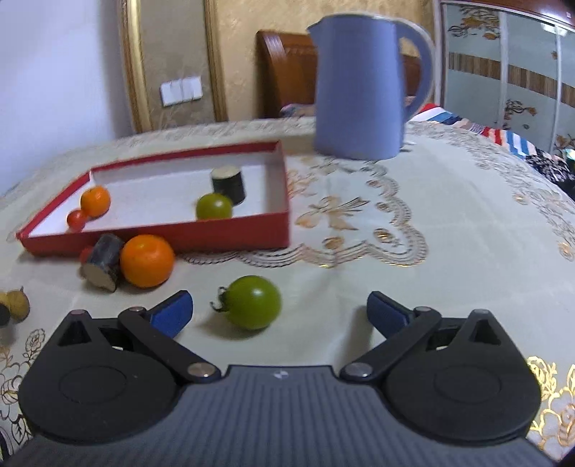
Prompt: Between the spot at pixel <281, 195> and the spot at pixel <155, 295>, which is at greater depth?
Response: spot at pixel <281, 195>

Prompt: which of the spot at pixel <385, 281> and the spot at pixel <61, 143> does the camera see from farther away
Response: spot at pixel <61, 143>

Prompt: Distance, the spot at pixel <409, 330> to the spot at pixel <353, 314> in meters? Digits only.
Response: 0.088

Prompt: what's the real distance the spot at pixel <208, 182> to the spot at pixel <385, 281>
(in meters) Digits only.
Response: 0.248

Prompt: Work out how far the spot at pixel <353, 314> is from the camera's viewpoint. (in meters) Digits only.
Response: 0.158

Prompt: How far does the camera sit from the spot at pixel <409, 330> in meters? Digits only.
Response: 0.072

